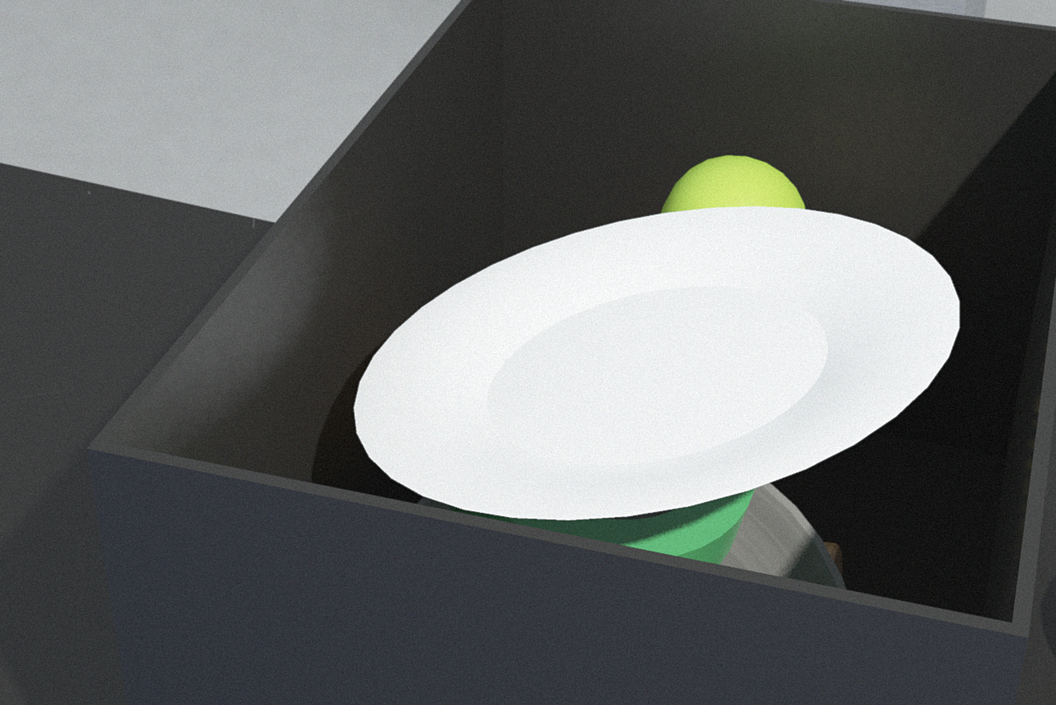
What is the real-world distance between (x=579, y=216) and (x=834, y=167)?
12.6cm

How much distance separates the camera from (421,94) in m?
0.74

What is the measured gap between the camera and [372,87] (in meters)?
3.11

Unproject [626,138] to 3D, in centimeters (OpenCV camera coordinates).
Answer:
(4.5, -9.8, 84.7)

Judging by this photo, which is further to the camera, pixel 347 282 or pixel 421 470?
pixel 347 282

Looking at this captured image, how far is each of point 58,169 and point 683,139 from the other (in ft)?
7.17

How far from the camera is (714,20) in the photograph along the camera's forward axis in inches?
31.61

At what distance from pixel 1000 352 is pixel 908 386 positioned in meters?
0.29

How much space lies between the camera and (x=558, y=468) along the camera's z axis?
591 millimetres

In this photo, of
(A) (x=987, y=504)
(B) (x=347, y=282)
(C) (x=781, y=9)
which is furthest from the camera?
(A) (x=987, y=504)

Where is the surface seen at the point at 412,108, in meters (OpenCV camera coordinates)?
(-0.046, -0.097, 0.732)

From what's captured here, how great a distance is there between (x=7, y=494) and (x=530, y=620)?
425 millimetres

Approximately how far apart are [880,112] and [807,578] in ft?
0.73

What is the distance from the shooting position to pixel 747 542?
710mm

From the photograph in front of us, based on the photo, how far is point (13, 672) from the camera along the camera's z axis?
2.487 ft

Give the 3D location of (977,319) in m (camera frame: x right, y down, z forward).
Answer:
(0.205, -0.015, 0.844)

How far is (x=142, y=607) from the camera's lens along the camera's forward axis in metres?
0.55

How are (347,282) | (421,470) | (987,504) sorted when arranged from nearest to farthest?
(421,470)
(347,282)
(987,504)

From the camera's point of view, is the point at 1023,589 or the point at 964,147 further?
the point at 964,147

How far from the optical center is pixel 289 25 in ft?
10.89

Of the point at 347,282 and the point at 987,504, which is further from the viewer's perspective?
the point at 987,504

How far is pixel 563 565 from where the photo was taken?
0.49 meters

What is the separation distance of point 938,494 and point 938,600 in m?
0.07
